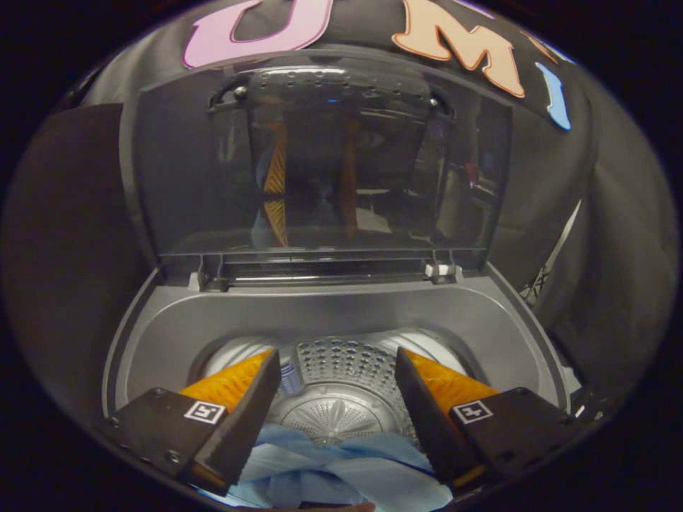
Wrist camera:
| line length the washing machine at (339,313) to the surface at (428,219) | 13.4 centimeters |
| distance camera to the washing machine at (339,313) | 22.1 centimeters |
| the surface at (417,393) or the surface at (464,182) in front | The surface at (417,393) |
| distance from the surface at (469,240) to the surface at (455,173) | 8.6 centimeters |
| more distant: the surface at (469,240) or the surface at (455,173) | The surface at (469,240) |
